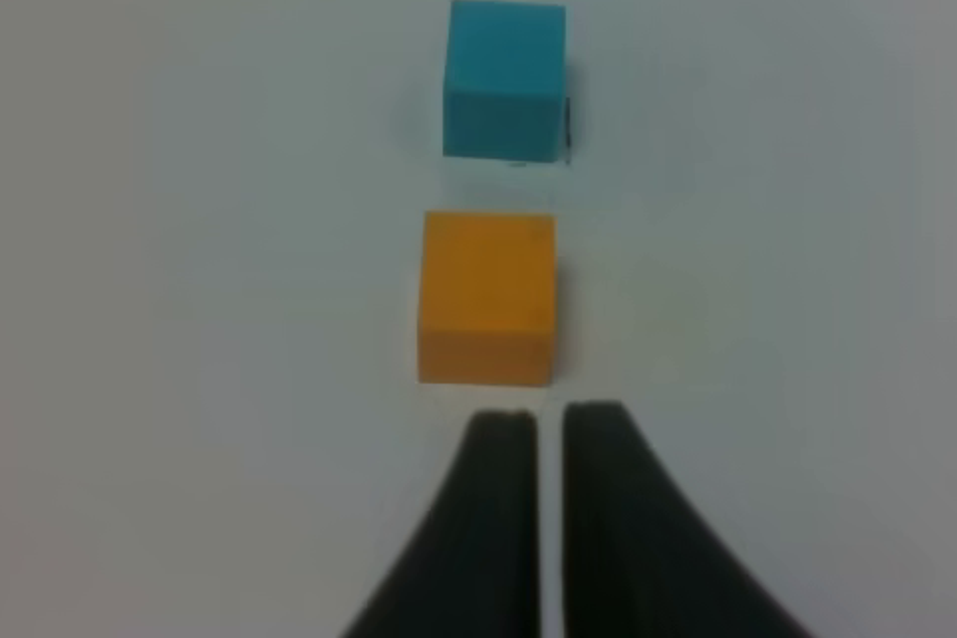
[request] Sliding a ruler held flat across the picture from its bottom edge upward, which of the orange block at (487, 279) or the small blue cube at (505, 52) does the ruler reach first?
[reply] The orange block
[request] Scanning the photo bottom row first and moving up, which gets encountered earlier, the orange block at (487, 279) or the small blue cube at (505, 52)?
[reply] The orange block
